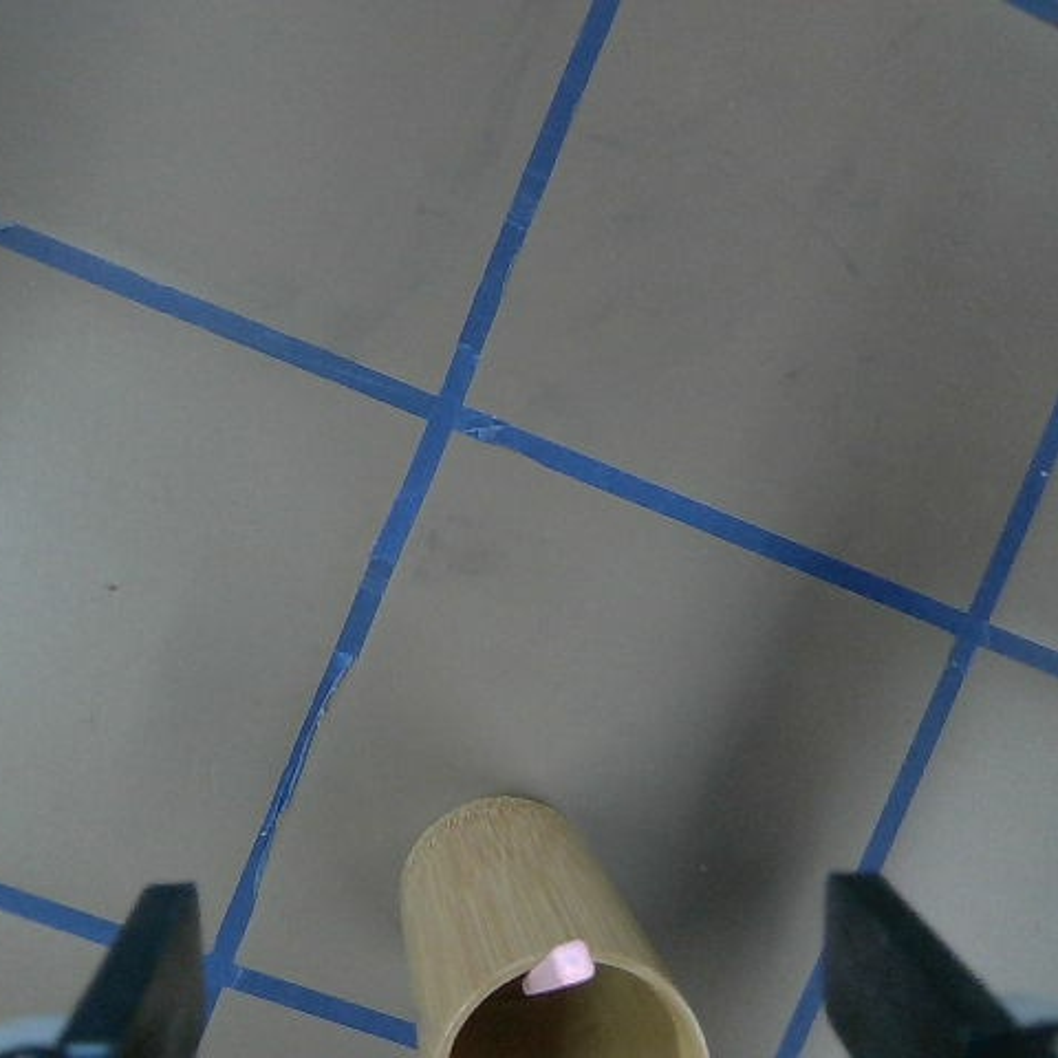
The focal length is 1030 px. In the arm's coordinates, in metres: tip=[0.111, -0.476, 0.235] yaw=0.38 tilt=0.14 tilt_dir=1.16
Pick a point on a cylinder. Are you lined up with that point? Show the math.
Cylinder: at (501, 880)
Going straight down, the gripper lands at: (402, 669)
Offset right in the picture ≈ 0.026 m
Offset up in the picture ≈ -0.059 m
Picture right, in the arm's axes = (cos(yaw), sin(yaw)) = (cos(0.38), sin(0.38)) = (0.929, 0.371)
Picture up, in the arm's axes = (-sin(yaw), cos(yaw)) = (-0.371, 0.929)
Move = offset right × picture right + offset up × picture up = 0.026 × (0.929, 0.371) + (-0.059) × (-0.371, 0.929) = (0.046, -0.045) m
Goal = tip + move = (0.111, -0.476) + (0.046, -0.045) = (0.157, -0.521) m
Length of the move = √(0.046² + (-0.045)²) = 0.064 m
Lined up (within 0.02 m)? 0.064 ≥ 0.02, so no
